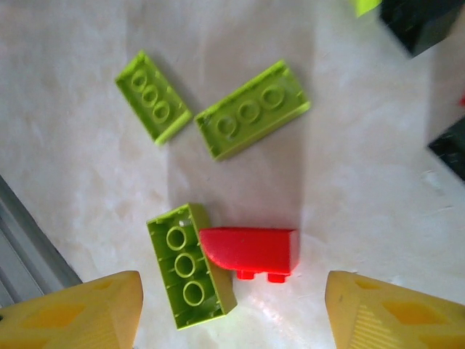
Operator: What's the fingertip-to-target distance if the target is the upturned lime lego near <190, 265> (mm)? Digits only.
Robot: 79
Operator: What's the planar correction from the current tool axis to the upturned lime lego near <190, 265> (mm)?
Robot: left 25 and down 46
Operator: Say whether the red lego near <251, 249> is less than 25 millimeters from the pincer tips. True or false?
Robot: false
